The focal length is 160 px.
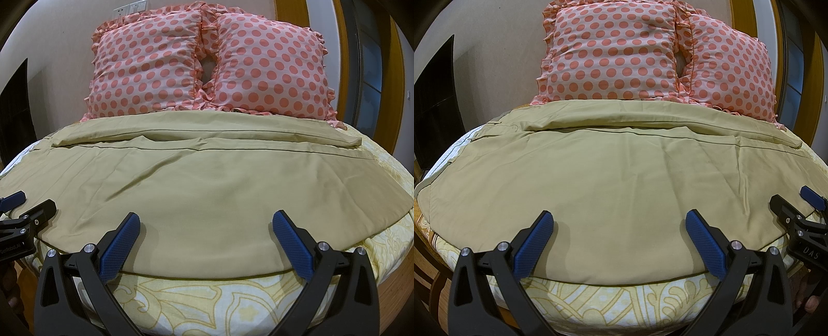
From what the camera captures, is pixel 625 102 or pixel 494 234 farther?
pixel 625 102

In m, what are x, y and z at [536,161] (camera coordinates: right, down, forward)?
(-0.101, -0.010, 0.173)

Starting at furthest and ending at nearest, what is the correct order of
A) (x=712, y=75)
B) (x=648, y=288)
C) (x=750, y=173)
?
(x=712, y=75), (x=750, y=173), (x=648, y=288)

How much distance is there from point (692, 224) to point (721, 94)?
0.479 meters

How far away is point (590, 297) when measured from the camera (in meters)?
0.070

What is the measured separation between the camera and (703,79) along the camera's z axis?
397mm

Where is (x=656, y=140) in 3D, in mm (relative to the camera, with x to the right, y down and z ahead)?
(49, -41, 211)

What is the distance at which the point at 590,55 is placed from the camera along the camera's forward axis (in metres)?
0.371

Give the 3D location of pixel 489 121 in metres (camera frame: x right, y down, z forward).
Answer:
(-0.365, -0.134, 0.317)

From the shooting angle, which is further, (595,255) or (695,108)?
(695,108)

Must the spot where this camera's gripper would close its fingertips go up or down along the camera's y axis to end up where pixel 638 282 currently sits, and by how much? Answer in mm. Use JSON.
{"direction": "down", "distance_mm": 33}

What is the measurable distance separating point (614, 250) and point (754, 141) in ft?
1.068

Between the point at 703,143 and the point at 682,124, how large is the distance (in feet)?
0.188

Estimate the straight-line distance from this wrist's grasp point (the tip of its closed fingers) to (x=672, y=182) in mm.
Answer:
57

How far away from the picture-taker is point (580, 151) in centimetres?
19.8

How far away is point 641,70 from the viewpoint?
38.6cm

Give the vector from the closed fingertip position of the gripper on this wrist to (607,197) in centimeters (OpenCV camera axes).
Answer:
(-1.1, -1.1, 0.4)

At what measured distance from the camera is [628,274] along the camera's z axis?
8.1 centimetres

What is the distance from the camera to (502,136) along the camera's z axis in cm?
22.5

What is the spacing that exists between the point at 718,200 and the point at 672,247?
0.220 ft

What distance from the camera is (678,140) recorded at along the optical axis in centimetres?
21.2

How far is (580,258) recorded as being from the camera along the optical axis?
89 mm

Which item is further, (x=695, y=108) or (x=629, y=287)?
(x=695, y=108)

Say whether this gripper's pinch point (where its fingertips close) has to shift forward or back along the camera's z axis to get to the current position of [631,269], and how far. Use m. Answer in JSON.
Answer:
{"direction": "back", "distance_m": 0.047}

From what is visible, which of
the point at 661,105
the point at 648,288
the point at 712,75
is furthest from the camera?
the point at 712,75

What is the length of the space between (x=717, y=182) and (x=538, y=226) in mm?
162
